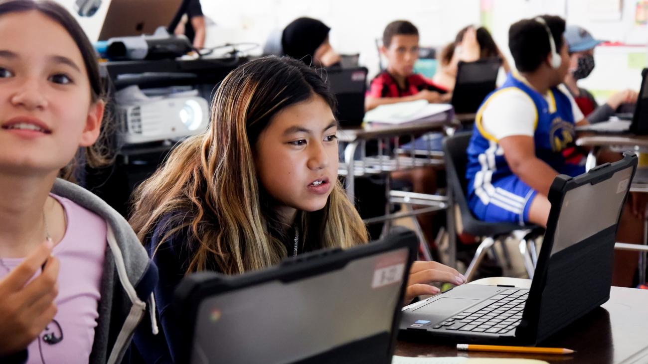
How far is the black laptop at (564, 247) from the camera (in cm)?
117.8
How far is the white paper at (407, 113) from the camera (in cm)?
360.5
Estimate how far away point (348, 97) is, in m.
3.510
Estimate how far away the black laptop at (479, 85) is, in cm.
439.1
